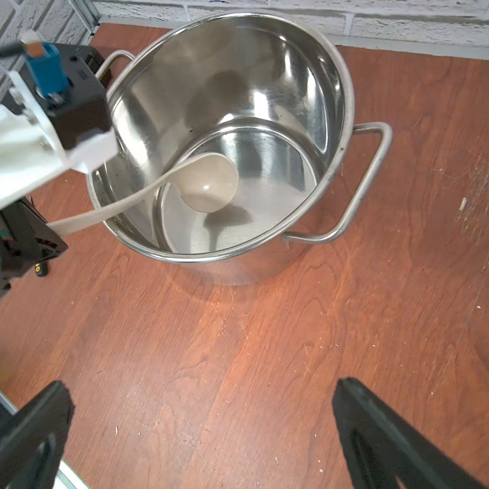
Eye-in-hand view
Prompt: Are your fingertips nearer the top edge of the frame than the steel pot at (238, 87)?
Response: no

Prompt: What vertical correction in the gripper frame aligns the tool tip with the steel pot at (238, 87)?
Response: up 95 millimetres

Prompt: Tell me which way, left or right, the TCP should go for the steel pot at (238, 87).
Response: right

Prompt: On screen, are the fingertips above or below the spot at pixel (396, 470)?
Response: above

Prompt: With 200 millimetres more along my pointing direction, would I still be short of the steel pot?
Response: yes

